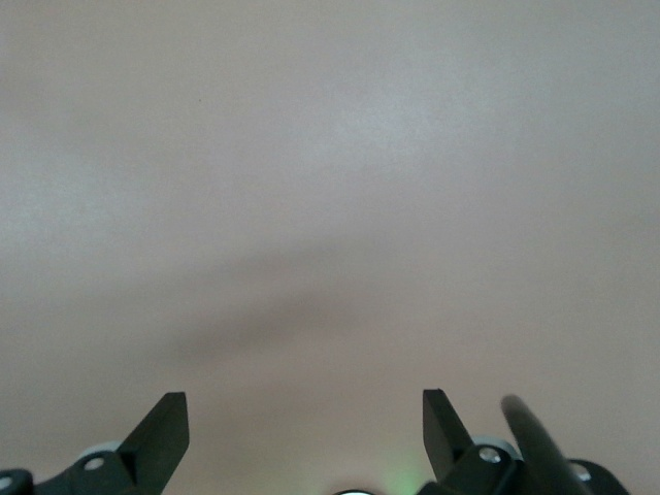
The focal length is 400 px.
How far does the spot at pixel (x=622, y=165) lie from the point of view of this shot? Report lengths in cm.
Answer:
Estimated at 60.2 centimetres.
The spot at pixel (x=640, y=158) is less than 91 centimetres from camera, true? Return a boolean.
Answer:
True
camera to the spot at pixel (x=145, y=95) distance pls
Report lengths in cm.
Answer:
It's 59.1 centimetres away.
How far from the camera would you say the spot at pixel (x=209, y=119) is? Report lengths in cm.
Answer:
About 59.6 centimetres from the camera.
